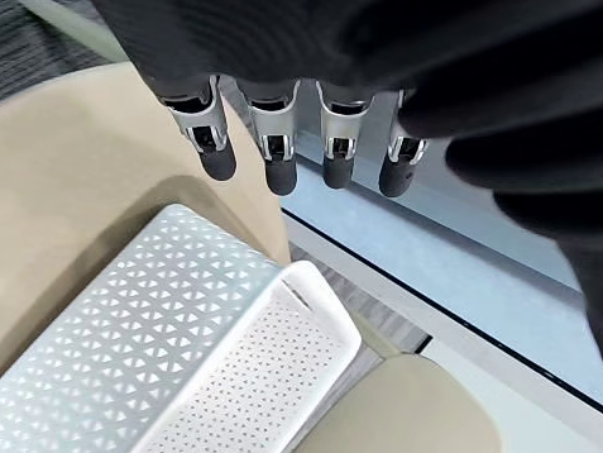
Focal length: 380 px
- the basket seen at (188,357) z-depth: 0.226m
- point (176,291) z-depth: 0.250m
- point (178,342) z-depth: 0.233m
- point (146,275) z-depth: 0.266m
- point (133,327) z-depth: 0.250m
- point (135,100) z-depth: 0.239m
